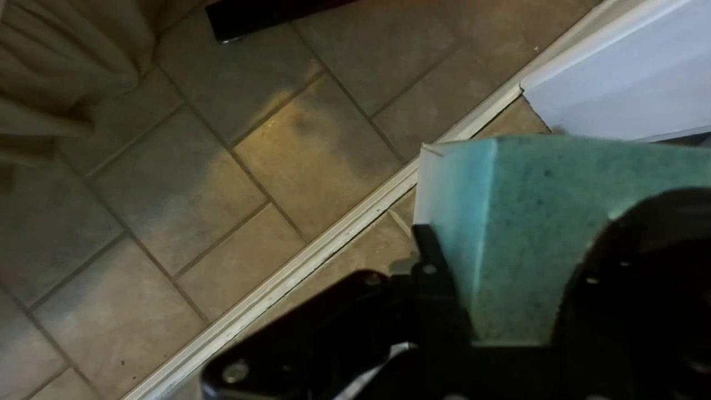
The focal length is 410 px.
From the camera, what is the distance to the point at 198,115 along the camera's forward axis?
3.184 feet

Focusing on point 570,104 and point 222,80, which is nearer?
point 570,104

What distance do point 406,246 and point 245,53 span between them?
2.117ft

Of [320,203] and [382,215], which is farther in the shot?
[320,203]

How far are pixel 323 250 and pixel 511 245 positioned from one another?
550 mm

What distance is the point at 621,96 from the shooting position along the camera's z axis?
1.559 feet

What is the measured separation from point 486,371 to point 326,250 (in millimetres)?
551

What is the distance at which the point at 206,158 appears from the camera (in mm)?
974

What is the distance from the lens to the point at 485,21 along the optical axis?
39.35 inches

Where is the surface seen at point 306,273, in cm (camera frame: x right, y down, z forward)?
(-7.9, 10.8, 62.5)

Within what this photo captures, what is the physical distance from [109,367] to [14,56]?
698mm

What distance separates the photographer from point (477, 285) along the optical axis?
99mm

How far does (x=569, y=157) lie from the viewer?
3.56 inches

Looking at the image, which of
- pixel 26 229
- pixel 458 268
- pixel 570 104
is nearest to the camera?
pixel 458 268

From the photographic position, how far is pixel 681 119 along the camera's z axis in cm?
42.7

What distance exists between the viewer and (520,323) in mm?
97

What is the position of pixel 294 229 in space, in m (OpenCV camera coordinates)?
(-0.155, 0.063, 0.991)
